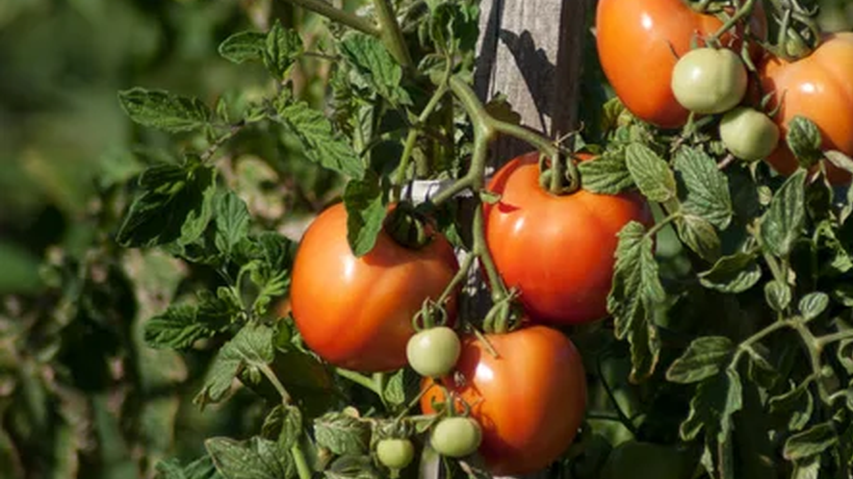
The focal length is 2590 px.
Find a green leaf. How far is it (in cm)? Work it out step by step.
Location: (636, 297)
Edges: (632, 222), (642, 378)
Size in the image = √((642 - 632)² + (378 - 222)²) = 156 px
Real size ≈ 6.4 cm
Depth = focal length · real size / size in the image = 2590 · 6.4 / 156 = 106.3 cm
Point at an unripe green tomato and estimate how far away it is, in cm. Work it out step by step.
Location: (709, 79)
Edges: (671, 83), (746, 77)
Size in the image = √((746 - 671)² + (83 - 77)²) = 75 px
Real size ≈ 3.1 cm
Depth = focal length · real size / size in the image = 2590 · 3.1 / 75 = 107.1 cm
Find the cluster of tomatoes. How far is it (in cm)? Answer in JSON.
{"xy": [724, 75], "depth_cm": 106.0}
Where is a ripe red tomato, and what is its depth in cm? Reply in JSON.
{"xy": [657, 31], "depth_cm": 108.7}
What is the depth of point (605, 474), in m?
1.199
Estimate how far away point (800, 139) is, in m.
1.074
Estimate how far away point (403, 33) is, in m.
1.132
